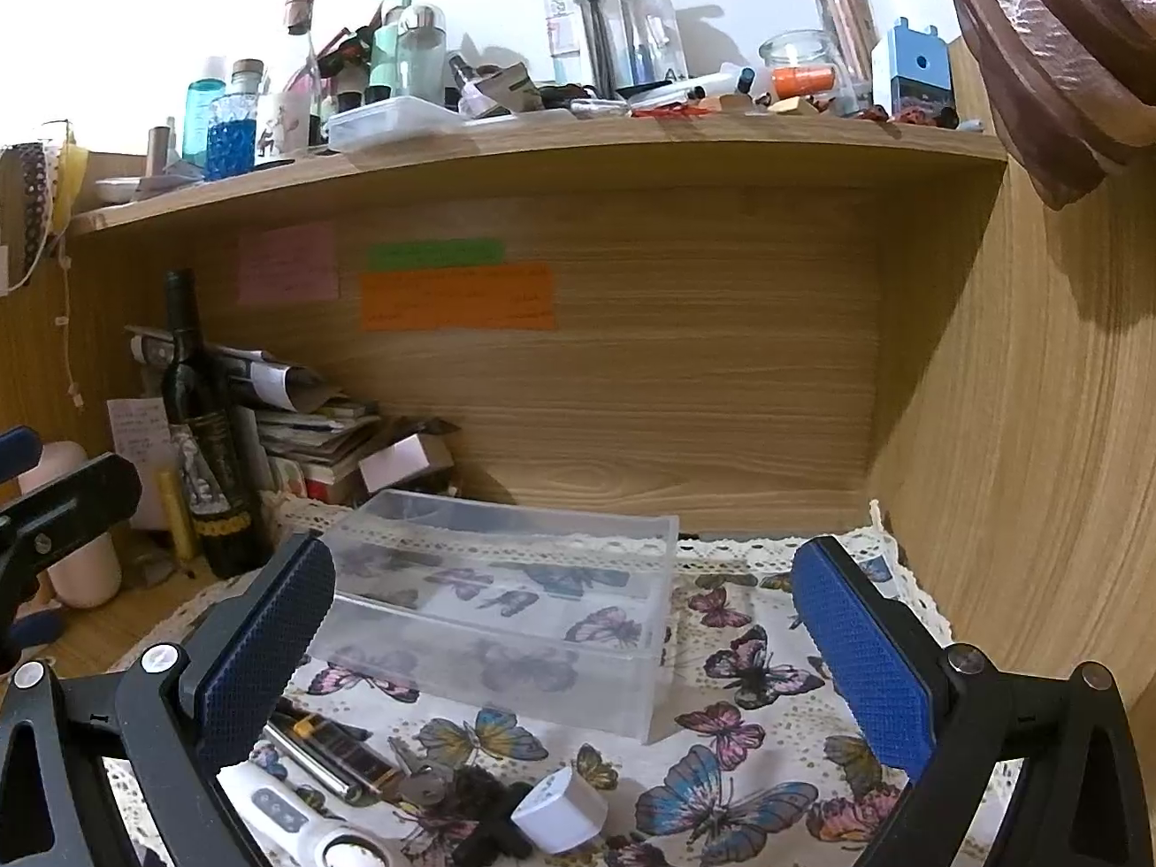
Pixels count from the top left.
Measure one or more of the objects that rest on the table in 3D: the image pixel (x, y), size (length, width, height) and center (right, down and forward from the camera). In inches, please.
1. small white box: [562, 812]; [1.5, 1.3, 1.7]; [-0.2, 7.4, 8.6] in

